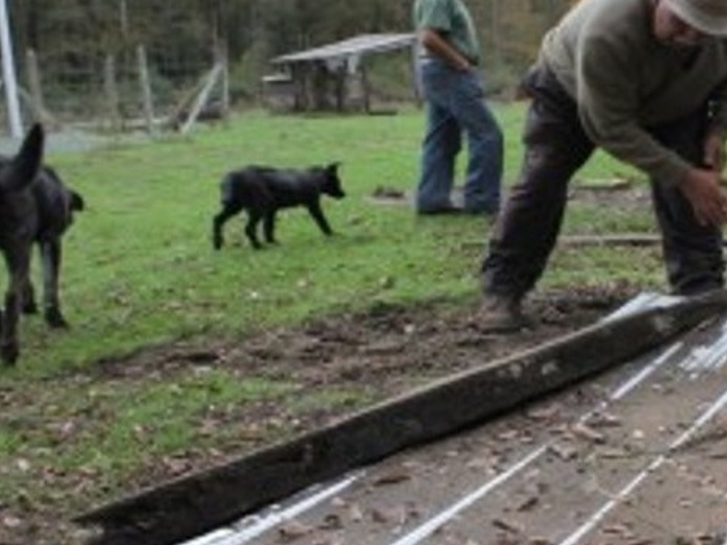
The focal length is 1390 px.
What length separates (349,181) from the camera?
576 inches

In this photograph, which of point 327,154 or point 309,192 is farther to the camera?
point 327,154

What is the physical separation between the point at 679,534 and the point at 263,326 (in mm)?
3716

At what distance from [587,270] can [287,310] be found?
6.13ft

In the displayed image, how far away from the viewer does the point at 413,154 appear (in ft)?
60.0

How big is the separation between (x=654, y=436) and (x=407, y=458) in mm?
843

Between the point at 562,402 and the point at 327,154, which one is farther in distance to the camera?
the point at 327,154

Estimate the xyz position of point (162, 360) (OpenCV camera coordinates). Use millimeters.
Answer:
(-944, 414, 6579)

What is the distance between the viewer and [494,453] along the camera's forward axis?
4.57m

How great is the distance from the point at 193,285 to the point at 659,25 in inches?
157

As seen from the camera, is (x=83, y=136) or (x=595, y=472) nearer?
(x=595, y=472)

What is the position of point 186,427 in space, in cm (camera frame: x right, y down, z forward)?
(-68, 59, 535)

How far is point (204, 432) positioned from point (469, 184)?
5733 mm

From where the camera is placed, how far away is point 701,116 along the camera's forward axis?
6235mm

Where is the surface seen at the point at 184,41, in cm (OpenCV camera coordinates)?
(-726, -938, 5700)

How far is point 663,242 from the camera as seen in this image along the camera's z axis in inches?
259

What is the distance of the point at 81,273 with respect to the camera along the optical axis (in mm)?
9382

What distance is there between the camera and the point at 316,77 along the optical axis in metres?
38.5

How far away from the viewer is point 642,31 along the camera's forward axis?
558 centimetres

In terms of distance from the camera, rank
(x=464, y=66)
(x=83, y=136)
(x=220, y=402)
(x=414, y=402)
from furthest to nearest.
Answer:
(x=83, y=136) > (x=464, y=66) > (x=220, y=402) > (x=414, y=402)

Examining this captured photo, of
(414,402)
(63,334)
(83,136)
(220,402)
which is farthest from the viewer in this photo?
(83,136)

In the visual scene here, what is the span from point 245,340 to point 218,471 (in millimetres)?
2862

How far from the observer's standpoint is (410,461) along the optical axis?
178 inches
